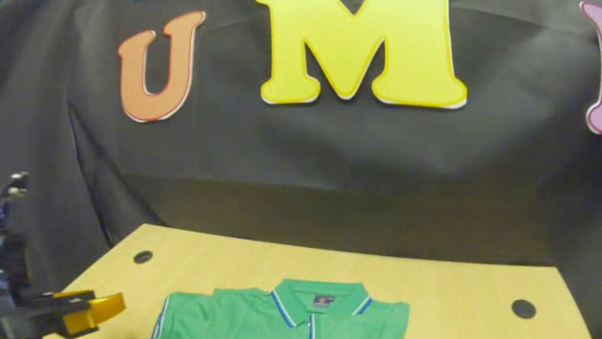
- i need the depth for the spot at (403,152)
In cm, please.
- Maybe 45.5cm.
- Is distance camera to the spot at (491,212) smaller than 20cm? Yes or no?
- no
- How much more distant from the viewpoint is the spot at (198,224) than the spot at (367,171) (cm)?
- Looks like 22.3cm.
- Range to the spot at (474,221) (cm)?
- 46.2cm, roughly.
- distance from camera to the spot at (305,230) (cm)?
- I'd say 60.7cm.
